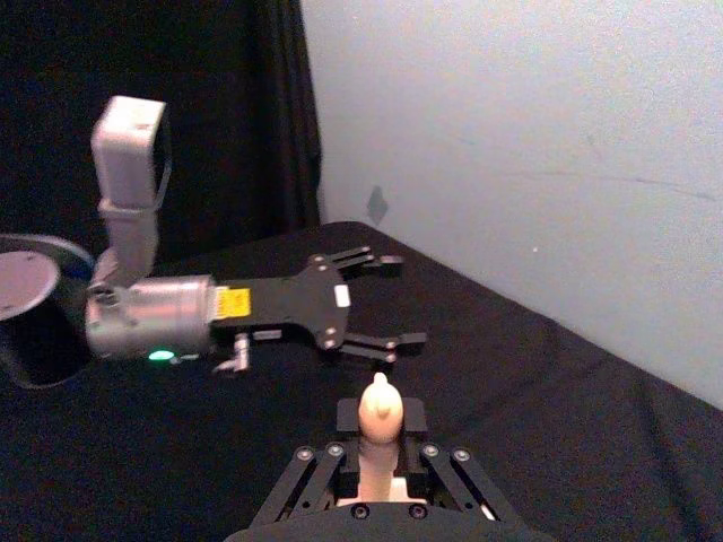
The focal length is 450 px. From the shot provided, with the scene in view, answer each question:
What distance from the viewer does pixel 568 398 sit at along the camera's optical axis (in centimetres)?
40.3

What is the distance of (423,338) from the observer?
0.31 meters

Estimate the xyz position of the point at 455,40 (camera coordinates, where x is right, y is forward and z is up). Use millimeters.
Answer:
(117, 532, 279)

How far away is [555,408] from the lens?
394 mm

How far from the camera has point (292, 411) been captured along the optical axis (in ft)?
1.34

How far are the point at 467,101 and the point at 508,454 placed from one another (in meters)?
0.40

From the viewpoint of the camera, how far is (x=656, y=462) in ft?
1.11

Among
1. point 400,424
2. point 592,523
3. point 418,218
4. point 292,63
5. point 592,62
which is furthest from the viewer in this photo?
point 292,63

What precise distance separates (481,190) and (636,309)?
22.5 cm

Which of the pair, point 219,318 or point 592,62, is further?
point 592,62

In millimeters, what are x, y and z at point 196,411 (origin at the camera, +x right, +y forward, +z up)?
(-151, 411, -130)

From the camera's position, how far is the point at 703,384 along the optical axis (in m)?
0.40

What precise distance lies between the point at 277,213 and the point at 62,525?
722 mm

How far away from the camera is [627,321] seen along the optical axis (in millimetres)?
443

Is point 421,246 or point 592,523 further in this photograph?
point 421,246

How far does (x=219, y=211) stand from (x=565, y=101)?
0.69 m

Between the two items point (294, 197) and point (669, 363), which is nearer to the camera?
point (669, 363)

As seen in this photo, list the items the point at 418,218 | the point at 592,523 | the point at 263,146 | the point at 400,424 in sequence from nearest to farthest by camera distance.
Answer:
the point at 400,424
the point at 592,523
the point at 418,218
the point at 263,146

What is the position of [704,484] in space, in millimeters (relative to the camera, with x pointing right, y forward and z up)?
(250, 319, -155)

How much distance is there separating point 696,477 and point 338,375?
302mm

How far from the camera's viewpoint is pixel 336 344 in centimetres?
29.8

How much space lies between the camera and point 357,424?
0.14 meters
